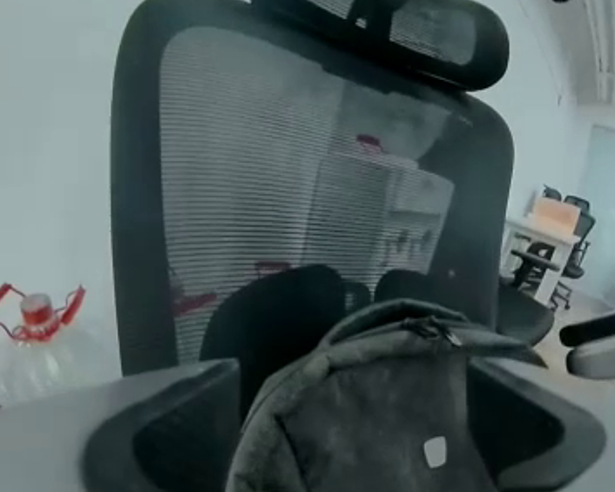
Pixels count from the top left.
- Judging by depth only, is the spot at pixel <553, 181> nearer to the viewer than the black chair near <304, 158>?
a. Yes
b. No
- b.
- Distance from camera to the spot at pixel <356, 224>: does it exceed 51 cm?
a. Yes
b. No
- b.
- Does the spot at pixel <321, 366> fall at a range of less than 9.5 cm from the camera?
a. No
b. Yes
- a.
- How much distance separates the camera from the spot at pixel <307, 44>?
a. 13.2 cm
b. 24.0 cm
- b.
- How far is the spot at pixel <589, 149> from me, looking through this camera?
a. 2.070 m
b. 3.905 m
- a.
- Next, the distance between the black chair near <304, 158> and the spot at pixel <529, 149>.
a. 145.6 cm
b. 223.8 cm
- b.
